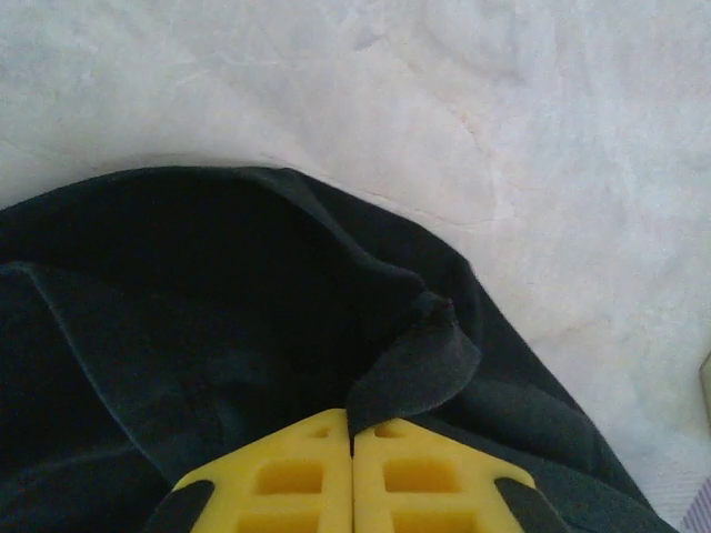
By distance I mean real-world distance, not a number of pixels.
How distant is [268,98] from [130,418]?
0.101 m

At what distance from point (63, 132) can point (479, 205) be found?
0.522ft

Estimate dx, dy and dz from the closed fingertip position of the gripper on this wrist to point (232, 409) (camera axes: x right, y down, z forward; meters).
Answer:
(-0.036, 0.008, 0.039)

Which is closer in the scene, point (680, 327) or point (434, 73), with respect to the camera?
point (434, 73)

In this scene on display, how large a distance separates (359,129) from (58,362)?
117 mm

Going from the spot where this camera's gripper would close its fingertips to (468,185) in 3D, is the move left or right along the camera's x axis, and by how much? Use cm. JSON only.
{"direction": "right", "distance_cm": 5.1}

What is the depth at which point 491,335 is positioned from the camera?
205 mm

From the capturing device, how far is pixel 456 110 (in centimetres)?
17.4

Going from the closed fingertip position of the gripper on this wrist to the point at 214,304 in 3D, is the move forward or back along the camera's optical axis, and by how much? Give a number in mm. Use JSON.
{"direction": "forward", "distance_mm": 46}

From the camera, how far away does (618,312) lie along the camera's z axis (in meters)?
0.314

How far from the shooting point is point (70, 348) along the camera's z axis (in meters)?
0.118

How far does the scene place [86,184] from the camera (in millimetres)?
112

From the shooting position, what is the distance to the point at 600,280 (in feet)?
0.932

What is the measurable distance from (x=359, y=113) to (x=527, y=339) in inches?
6.81

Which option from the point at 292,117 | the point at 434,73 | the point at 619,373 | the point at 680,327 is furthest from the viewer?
the point at 680,327

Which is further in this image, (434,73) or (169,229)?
(434,73)

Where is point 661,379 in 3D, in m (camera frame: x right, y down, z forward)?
(0.298, 0.106, 0.411)

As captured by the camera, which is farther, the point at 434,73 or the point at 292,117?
the point at 434,73

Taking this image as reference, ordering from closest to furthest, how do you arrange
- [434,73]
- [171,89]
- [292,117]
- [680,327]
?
[171,89] < [292,117] < [434,73] < [680,327]

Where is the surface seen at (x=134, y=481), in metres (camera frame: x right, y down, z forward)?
(-0.064, 0.064, 0.129)

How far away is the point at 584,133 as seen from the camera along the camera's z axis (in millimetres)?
226

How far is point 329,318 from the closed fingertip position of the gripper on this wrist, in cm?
6.5

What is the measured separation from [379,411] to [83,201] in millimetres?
92

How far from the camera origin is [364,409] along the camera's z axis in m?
0.084

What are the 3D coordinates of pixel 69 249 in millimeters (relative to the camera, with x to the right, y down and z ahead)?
(-74, -5, 115)

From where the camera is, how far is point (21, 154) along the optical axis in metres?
0.105

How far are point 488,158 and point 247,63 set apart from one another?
0.113m
